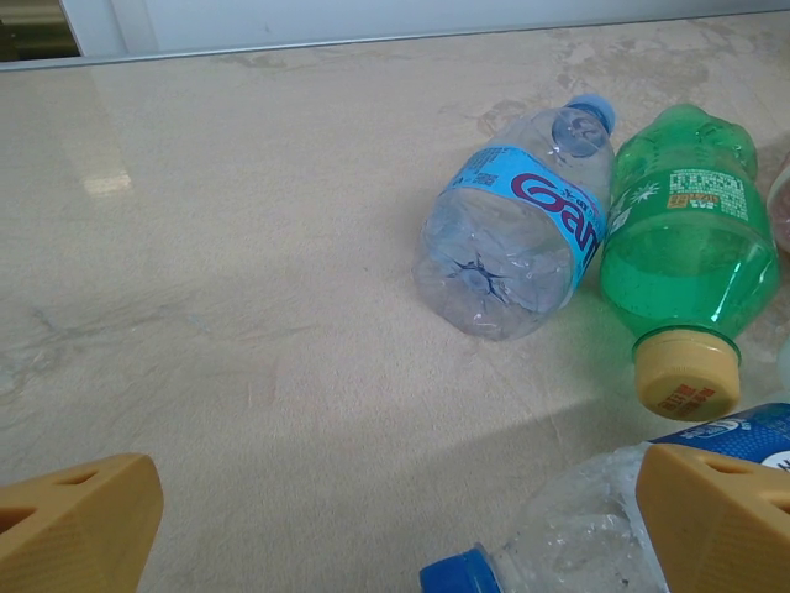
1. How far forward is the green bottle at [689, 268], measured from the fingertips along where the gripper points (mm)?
Around 89 mm.
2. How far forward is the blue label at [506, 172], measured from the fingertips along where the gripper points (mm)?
Around 129 mm.
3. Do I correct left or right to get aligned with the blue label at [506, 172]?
Right.
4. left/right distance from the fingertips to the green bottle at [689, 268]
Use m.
Right by 0.106 m.
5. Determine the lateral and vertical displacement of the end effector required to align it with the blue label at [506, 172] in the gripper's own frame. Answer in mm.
Right by 46 mm, up by 30 mm.
